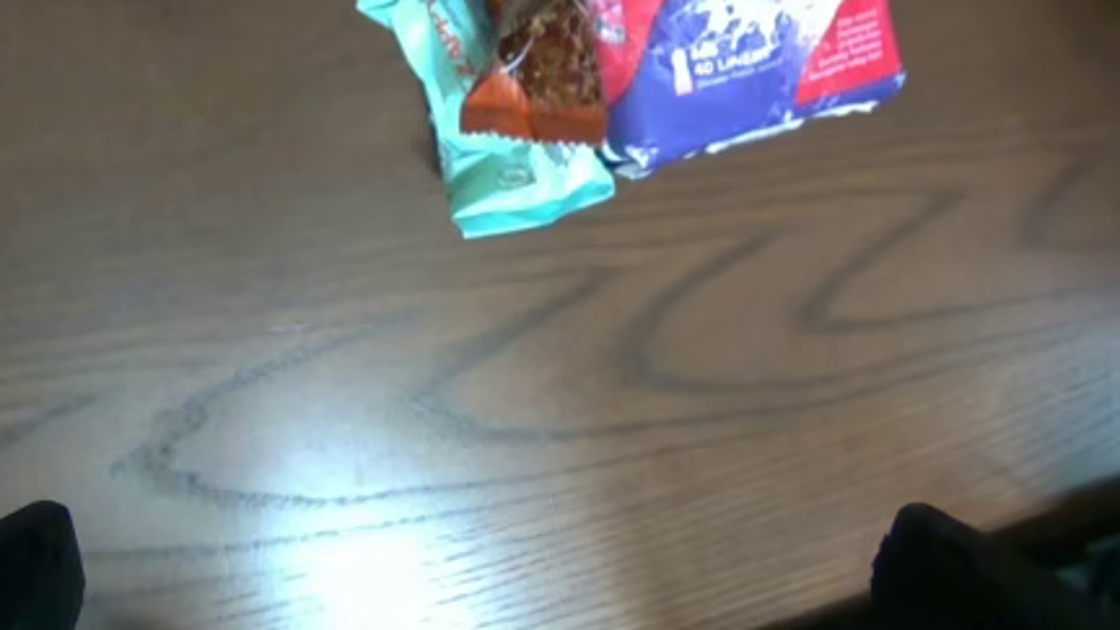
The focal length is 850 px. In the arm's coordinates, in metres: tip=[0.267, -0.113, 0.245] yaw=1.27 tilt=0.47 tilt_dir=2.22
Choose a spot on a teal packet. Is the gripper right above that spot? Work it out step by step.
Teal packet: at (514, 182)
Where the gripper would land: (286, 284)
Error right in the image ≈ 0.081 m
Error up in the image ≈ 0.042 m
Image right, in the arm's axes = (cos(yaw), sin(yaw)) = (cos(1.27), sin(1.27)) = (0.296, 0.955)
Image up, in the arm's axes = (-sin(yaw), cos(yaw)) = (-0.955, 0.296)
Move = error right * image right + error up * image up = 0.081 * (0.296, 0.955) + 0.042 * (-0.955, 0.296) = (-0.016, 0.090) m
Target = tip + move = (0.267, -0.113) + (-0.016, 0.090) = (0.251, -0.023) m
Length of the move = sqrt((-0.016)^2 + 0.090^2) = 0.091 m
Lined up (within 0.02 m)? 0.091 >= 0.02, so no
